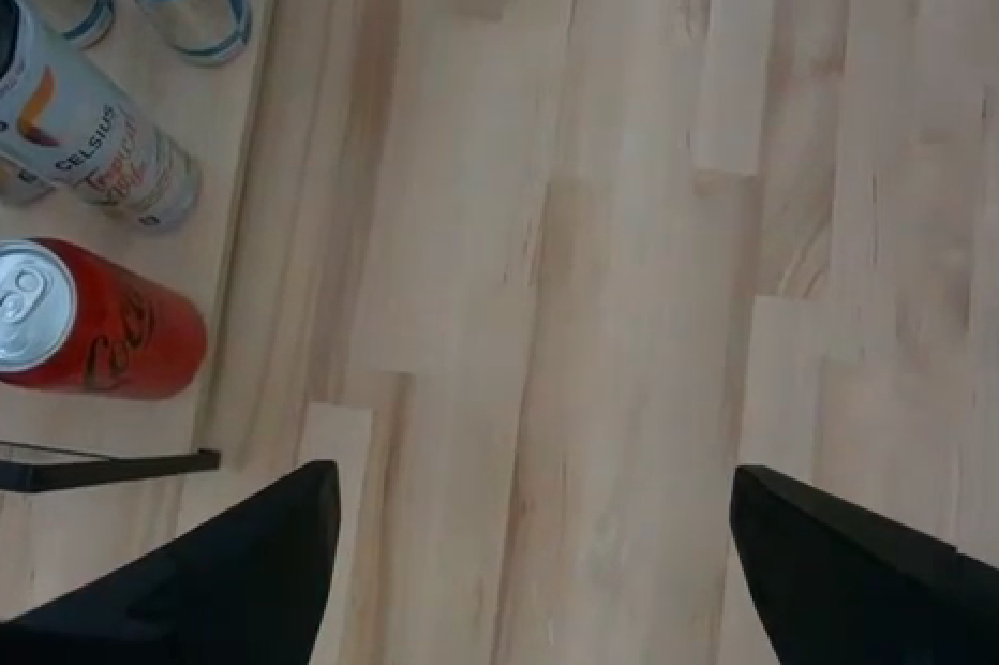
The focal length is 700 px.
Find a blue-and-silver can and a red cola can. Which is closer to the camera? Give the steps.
Blue-and-silver can: pixel (202, 39), depth ~ 38.8 cm
Red cola can: pixel (61, 322), depth ~ 27.3 cm
Depths: 27.3 < 38.8
Answer: red cola can
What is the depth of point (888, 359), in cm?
44.1
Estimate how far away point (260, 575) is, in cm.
7.4
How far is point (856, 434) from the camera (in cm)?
43.7
